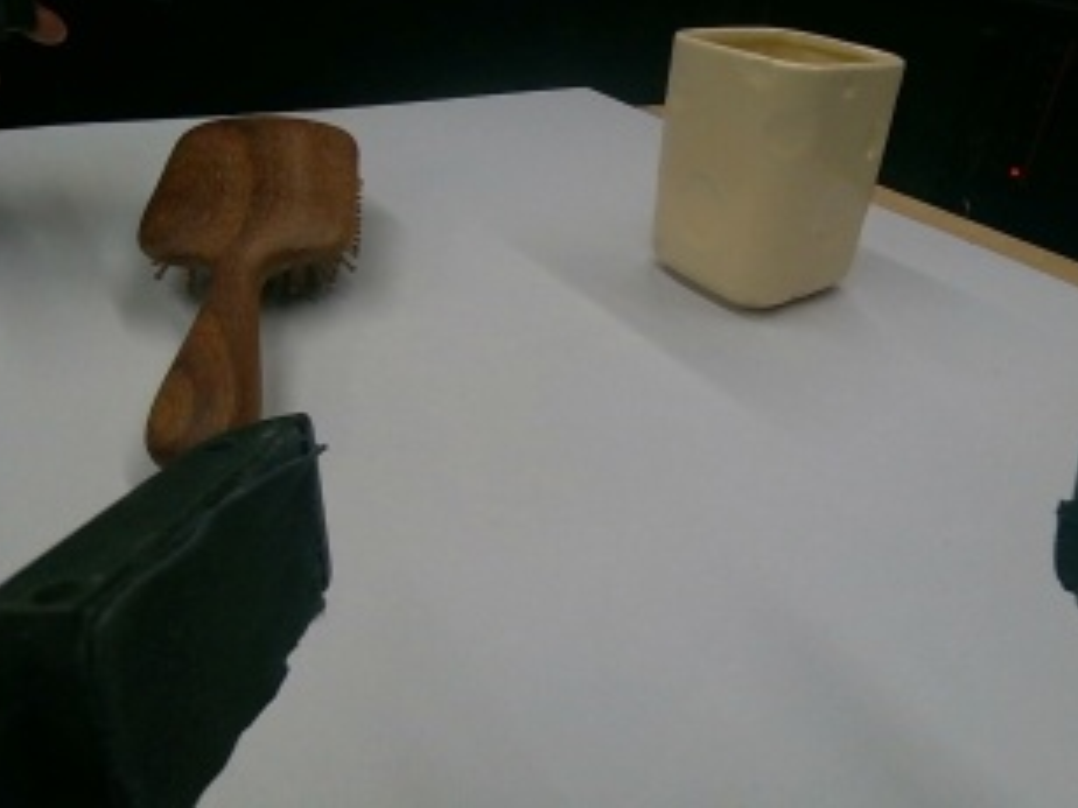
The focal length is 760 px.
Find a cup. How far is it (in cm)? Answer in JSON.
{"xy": [782, 96], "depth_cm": 29.7}
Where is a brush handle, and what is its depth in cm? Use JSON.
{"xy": [211, 397], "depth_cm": 22.6}
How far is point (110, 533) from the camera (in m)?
0.062
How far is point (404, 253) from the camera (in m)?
0.378
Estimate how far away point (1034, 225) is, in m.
1.879
